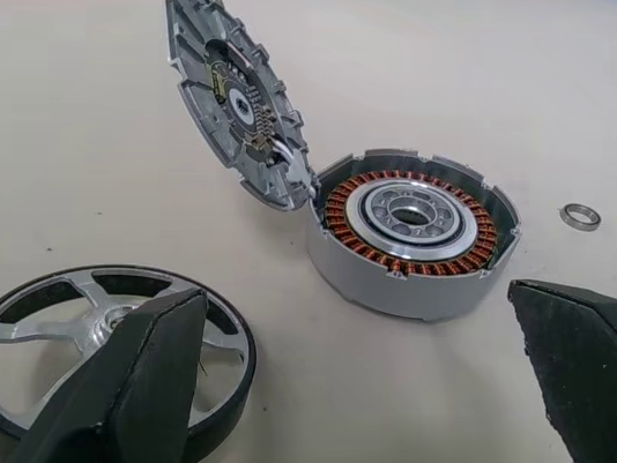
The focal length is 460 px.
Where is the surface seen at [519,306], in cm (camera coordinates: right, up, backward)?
(4.6, -1.7, -9.9)

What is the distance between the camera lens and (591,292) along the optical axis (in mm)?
82

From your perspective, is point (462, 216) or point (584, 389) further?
point (462, 216)

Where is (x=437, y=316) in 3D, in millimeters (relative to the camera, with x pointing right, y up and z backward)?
(50, -33, -175)

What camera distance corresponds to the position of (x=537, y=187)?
25.4cm

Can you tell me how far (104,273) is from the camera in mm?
151

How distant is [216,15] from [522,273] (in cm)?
16.9

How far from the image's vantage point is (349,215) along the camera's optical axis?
19.1 centimetres

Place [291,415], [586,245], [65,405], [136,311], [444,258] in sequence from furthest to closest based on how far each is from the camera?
1. [586,245]
2. [444,258]
3. [291,415]
4. [136,311]
5. [65,405]

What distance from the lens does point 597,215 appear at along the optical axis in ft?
0.785

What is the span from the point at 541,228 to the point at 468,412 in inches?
4.68

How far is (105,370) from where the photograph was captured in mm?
65

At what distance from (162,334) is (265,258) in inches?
4.63

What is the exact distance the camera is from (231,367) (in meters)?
0.143

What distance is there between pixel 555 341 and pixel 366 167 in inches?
5.83

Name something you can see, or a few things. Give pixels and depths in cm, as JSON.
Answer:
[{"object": "copper windings", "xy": [411, 215], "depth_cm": 20.0}]

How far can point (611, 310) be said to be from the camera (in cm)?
7.4

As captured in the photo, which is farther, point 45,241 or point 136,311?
point 45,241
